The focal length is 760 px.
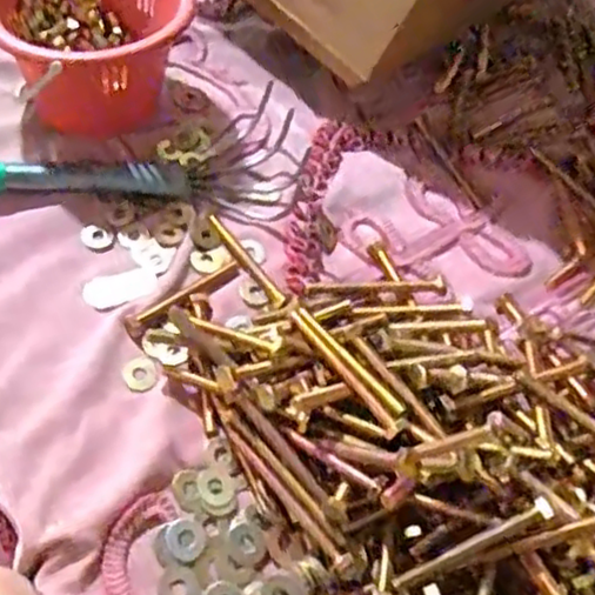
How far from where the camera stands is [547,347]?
1.932 feet

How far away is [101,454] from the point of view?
0.50m

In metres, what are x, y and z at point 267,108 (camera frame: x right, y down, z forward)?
(-0.028, -0.175, 0.699)

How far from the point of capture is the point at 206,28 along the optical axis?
0.75 m

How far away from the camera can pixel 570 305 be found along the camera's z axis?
2.165 feet

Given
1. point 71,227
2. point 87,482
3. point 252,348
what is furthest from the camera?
point 71,227

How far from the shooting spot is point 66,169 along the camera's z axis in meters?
0.62

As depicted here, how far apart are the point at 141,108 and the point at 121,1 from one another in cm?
12.0

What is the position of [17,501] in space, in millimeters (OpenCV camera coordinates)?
(-181, 131, 484)

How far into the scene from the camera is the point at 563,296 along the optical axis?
66.2 centimetres

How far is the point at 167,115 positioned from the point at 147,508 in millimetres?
337

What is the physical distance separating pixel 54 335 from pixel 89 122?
0.21 metres

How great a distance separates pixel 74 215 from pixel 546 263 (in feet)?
1.28

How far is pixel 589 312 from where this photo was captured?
0.66m

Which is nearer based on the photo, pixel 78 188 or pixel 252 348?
pixel 252 348

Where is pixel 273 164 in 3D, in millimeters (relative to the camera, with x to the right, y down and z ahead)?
(-23, -121, 689)

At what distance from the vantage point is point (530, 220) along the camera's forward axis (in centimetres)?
69.4

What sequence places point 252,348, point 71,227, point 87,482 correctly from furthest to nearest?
point 71,227 > point 252,348 > point 87,482

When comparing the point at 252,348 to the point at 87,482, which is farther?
the point at 252,348

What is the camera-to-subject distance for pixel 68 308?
0.57m

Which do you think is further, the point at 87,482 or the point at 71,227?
the point at 71,227

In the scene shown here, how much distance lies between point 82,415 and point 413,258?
0.30 m

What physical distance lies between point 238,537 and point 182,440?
0.226 ft
